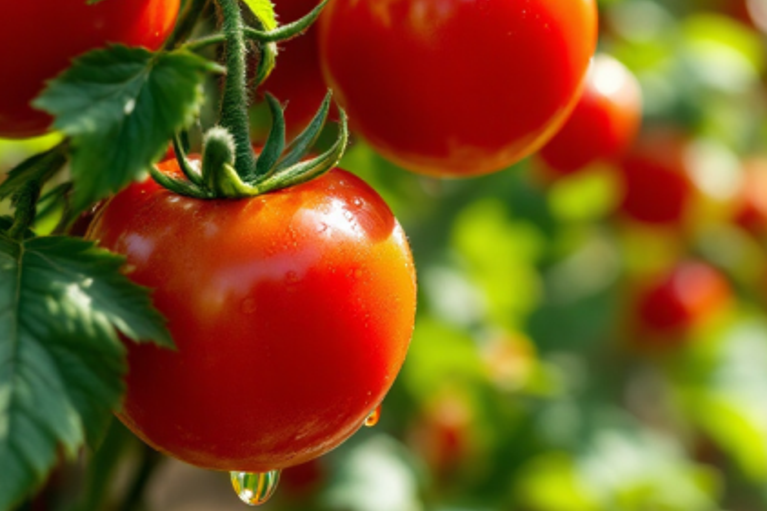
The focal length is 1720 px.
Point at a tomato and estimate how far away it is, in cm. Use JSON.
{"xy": [264, 319], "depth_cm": 34.9}
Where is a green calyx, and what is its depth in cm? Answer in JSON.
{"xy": [268, 162], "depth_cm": 36.8}
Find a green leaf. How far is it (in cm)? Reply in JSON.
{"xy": [31, 351], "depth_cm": 32.3}
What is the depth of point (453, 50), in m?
0.40
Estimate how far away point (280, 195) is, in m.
0.36
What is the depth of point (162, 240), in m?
0.35
